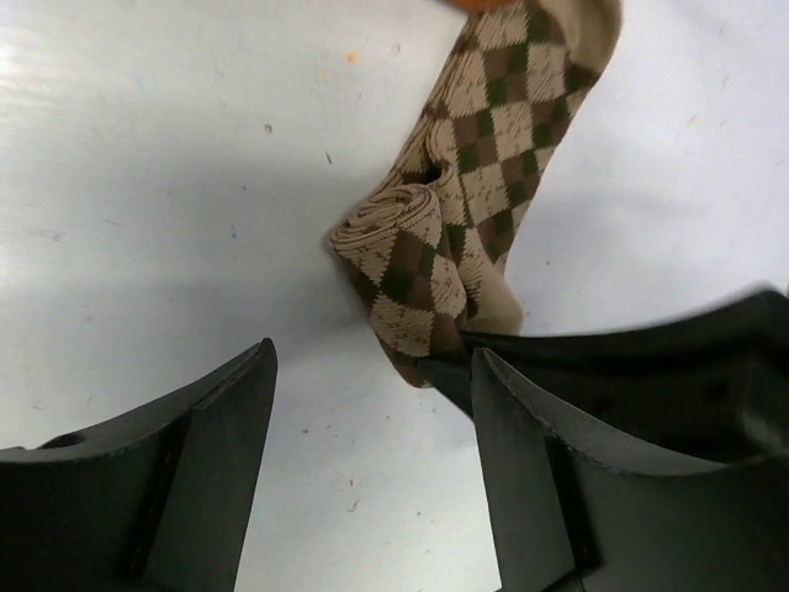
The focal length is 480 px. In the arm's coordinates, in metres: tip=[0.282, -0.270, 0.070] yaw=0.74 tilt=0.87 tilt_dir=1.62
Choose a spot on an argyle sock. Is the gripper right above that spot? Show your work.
Argyle sock: pixel (423, 247)
Spot straight below the gripper: (290, 312)
Gap right in the picture ≈ 0.033 m
Gap up in the picture ≈ 0.029 m
Picture right, in the arm's axes = (cos(yaw), sin(yaw)) = (cos(0.74), sin(0.74)) = (0.738, 0.674)
Picture up, in the arm's axes = (-sin(yaw), cos(yaw)) = (-0.674, 0.738)
Move = gap right × picture right + gap up × picture up = 0.033 × (0.738, 0.674) + 0.029 × (-0.674, 0.738) = (0.005, 0.044) m
Goal = tip + move = (0.282, -0.270) + (0.005, 0.044) = (0.287, -0.226) m
Distance to move = √(0.005² + 0.044²) = 0.044 m
Lined up (within 0.02 m)? 0.044 ≥ 0.02, so no
